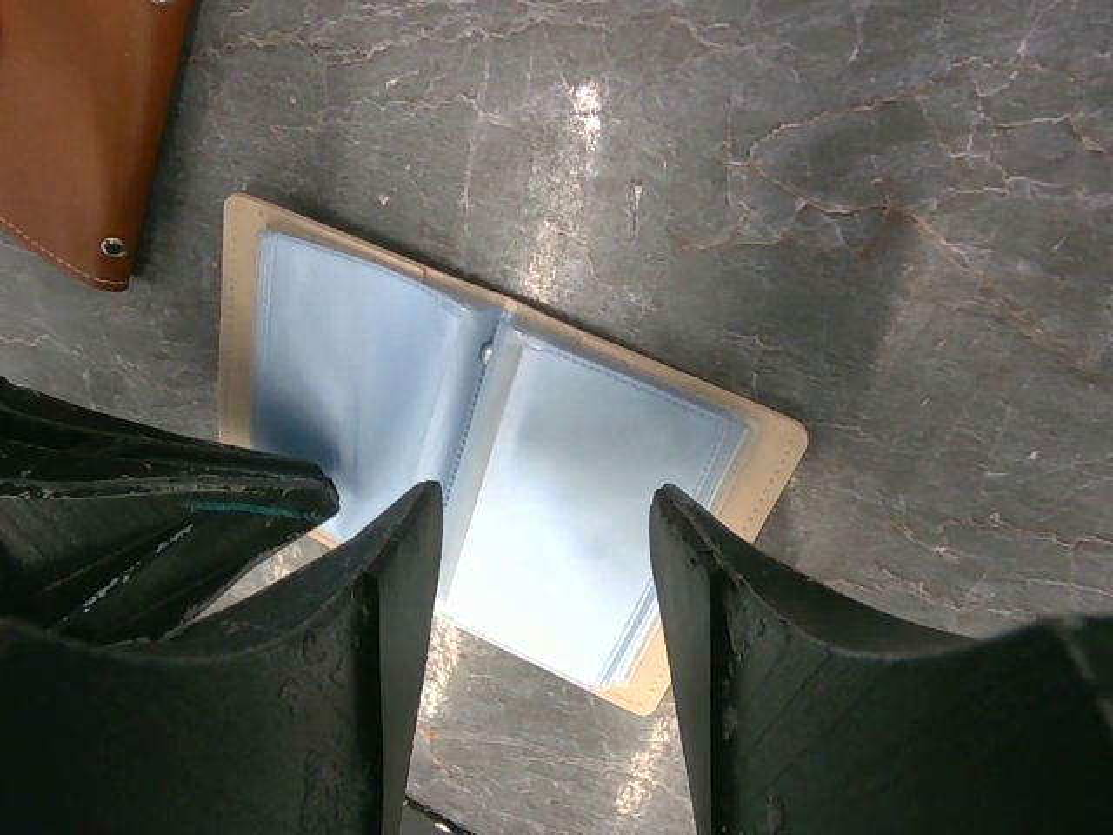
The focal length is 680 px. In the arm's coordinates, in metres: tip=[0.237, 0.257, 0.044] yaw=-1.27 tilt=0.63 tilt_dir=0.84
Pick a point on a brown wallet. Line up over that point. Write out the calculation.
Brown wallet: pixel (87, 65)
Spot straight below the gripper: (579, 456)
Error right in the image ≈ -0.128 m
Error up in the image ≈ 0.094 m
Image right, in the arm's axes = (cos(yaw), sin(yaw)) = (cos(-1.27), sin(-1.27)) = (0.296, -0.955)
Image up, in the arm's axes = (-sin(yaw), cos(yaw)) = (0.955, 0.296)
Move = error right × image right + error up × image up = -0.128 × (0.296, -0.955) + 0.094 × (0.955, 0.296) = (0.052, 0.150) m
Target = tip + move = (0.237, 0.257) + (0.052, 0.150) = (0.289, 0.407) m
Length of the move = √(0.052² + 0.150²) = 0.159 m
Already lined up (within 0.02 m)? 0.159 ≥ 0.02, so no
